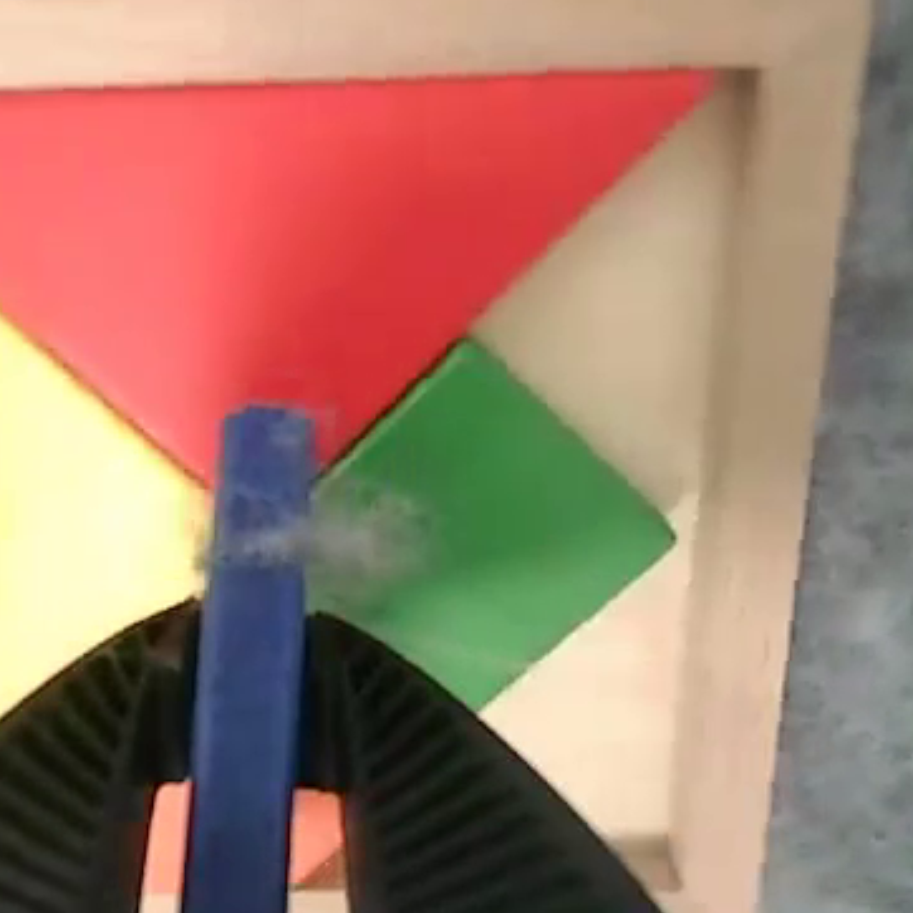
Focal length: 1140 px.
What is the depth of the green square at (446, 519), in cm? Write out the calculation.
True span ≈ 3.5 cm
Edges: (366, 439), (566, 639)
Span in the image = √((566 - 366)² + (639 - 439)²) = 283 px
Distance from the camera = focal length × true span / span in the image = 1140 × 3.5 / 283 = 14.1 cm
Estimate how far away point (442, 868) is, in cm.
9.0
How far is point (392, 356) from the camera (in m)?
0.128
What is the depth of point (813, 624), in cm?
14.5
